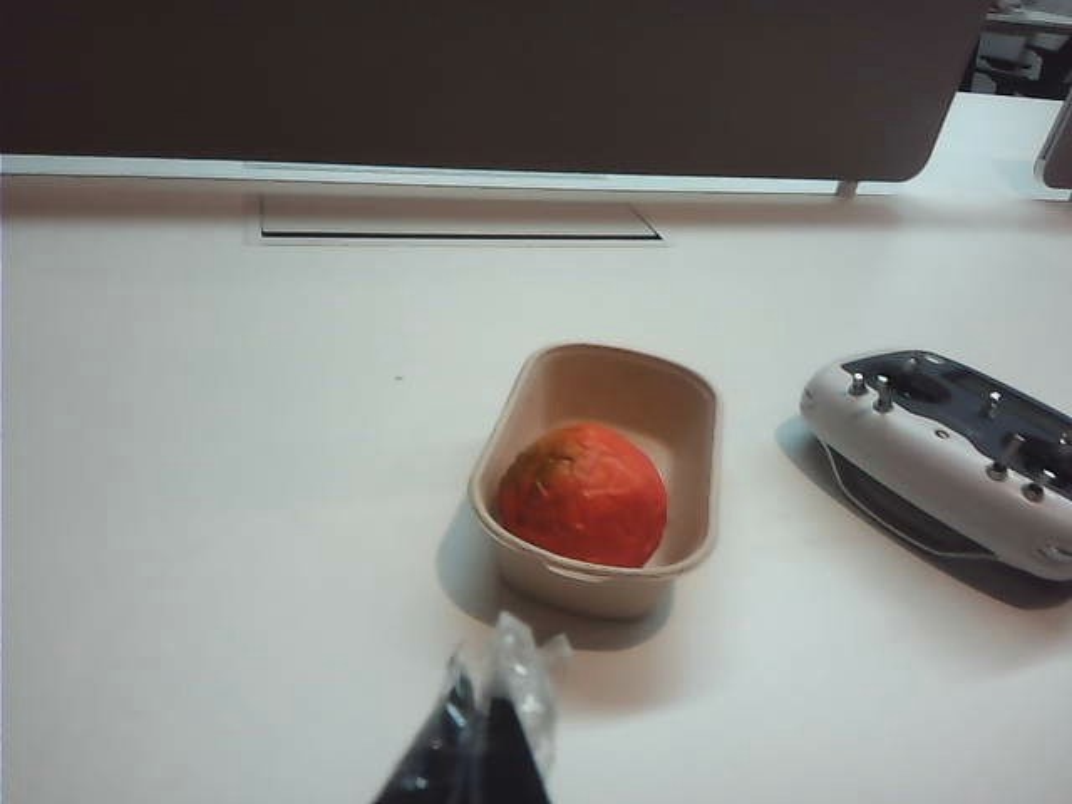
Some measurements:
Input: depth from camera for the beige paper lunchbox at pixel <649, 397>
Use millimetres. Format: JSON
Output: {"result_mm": 459}
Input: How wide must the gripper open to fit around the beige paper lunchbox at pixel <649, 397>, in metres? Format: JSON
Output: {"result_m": 0.112}
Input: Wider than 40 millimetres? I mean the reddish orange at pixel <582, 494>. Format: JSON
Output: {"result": true}
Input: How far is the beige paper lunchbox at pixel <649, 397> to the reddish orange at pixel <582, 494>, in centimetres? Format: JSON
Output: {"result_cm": 15.7}
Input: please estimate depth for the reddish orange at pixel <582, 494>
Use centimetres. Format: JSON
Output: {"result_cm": 31.5}
